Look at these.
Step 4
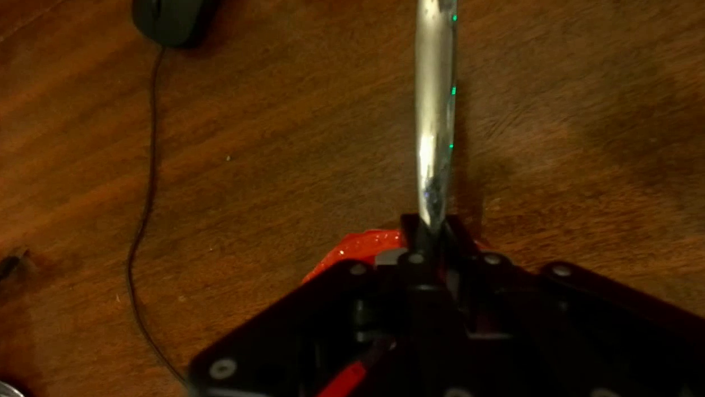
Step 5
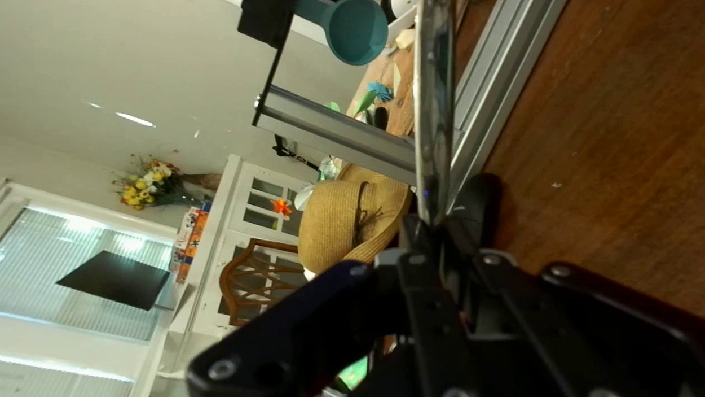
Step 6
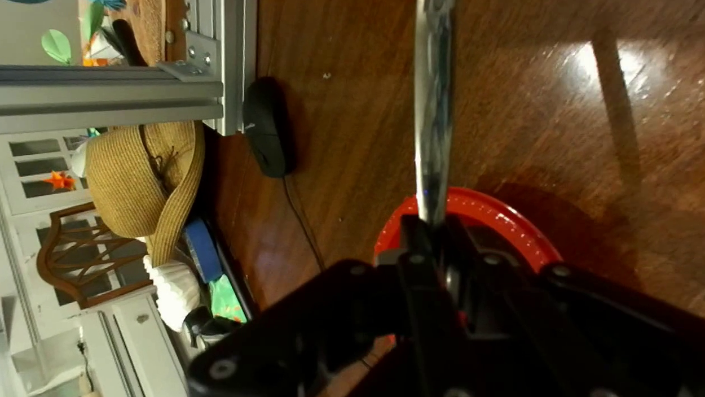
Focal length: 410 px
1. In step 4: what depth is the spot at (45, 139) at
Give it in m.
The spot at (45, 139) sits about 0.335 m away.
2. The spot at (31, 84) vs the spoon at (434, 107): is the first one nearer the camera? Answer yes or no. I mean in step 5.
No.
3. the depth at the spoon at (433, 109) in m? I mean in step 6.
0.140 m or so.
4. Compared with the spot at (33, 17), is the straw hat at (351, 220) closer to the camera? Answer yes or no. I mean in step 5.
Yes.
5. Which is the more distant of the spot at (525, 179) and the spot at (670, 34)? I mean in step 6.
The spot at (525, 179).
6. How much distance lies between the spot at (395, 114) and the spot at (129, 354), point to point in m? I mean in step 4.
Best guess: 0.265 m.
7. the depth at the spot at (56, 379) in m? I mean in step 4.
Roughly 0.335 m.
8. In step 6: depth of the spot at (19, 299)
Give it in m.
1.485 m or so.
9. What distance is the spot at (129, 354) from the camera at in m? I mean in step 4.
It's about 0.313 m away.
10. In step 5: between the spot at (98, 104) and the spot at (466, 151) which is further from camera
It would be the spot at (98, 104).
